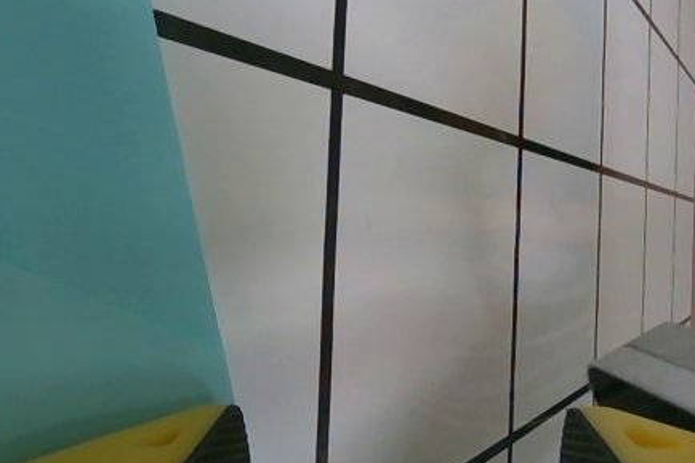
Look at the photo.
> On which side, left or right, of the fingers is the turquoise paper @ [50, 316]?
Left
